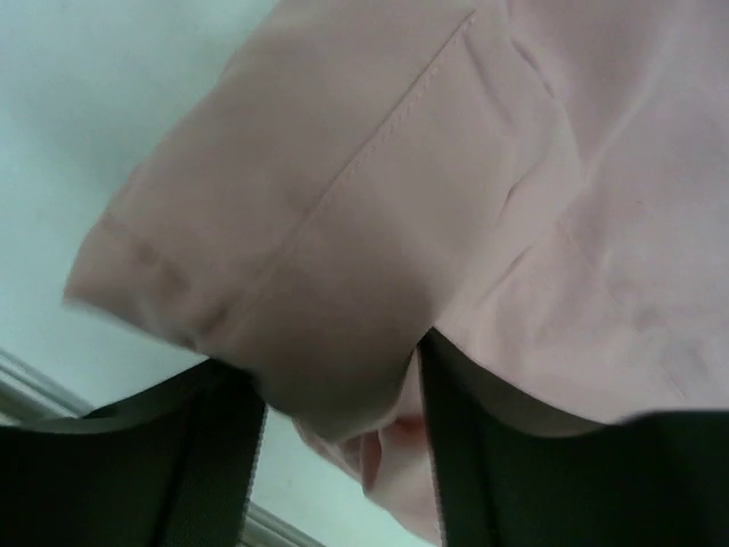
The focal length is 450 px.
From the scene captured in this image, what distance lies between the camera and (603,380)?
216 millimetres

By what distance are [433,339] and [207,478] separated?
0.226ft

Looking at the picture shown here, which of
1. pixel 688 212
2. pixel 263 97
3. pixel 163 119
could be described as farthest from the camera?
pixel 688 212

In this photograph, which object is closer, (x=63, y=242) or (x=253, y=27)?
(x=253, y=27)

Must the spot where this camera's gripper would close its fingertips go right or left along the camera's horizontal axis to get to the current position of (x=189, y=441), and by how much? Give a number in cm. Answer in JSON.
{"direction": "left", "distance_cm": 2.5}

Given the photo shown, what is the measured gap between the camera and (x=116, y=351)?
0.629ft

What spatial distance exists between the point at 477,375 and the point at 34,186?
16.4cm

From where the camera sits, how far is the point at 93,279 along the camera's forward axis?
4.70 inches

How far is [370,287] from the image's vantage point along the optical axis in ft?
0.428

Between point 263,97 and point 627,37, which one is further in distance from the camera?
point 627,37

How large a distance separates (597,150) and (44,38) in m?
0.193

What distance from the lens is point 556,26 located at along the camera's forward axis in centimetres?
14.9

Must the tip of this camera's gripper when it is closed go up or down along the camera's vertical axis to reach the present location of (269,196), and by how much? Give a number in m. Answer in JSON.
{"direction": "up", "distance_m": 0.039}

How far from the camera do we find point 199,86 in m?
0.146

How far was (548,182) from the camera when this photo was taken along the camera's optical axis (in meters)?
0.166

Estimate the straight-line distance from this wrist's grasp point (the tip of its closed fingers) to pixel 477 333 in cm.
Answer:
6.7

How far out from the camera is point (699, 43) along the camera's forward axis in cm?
15.3

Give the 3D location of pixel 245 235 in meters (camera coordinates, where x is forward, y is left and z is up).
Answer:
(0.119, 0.032, 0.012)

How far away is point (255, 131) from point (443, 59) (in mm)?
63

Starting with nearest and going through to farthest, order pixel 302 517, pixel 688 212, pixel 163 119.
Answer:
pixel 163 119, pixel 688 212, pixel 302 517

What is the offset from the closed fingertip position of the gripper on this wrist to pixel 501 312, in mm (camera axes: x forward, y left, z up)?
(40, -64, 3)

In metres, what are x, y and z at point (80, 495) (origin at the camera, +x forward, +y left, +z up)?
(0.055, 0.035, -0.027)

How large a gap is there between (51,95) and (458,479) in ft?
0.549

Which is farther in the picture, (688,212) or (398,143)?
(688,212)

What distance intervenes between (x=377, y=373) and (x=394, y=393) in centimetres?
1.0

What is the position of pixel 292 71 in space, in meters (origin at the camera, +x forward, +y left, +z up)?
(0.125, 0.020, 0.059)

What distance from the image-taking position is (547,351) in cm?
20.2
